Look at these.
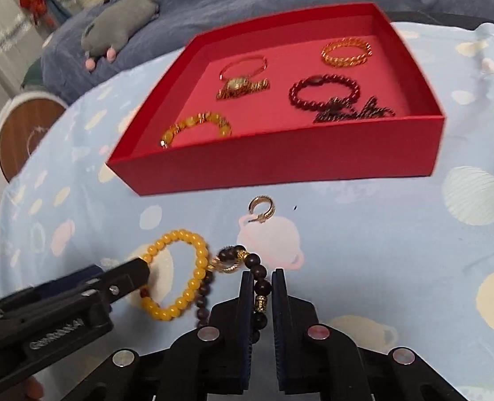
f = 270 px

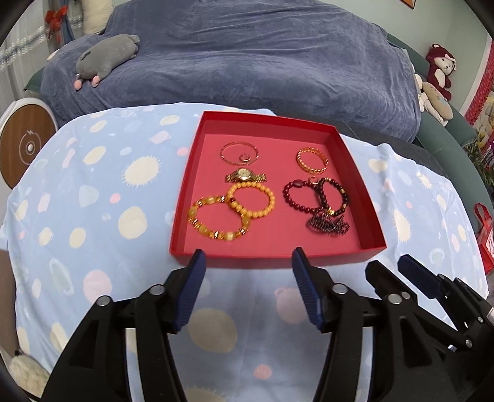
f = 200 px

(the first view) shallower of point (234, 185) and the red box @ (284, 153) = the red box @ (284, 153)
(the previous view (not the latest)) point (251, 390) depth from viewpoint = 5 inches
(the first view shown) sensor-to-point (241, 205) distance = 8 inches
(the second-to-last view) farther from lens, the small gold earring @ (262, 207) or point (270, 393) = the small gold earring @ (262, 207)
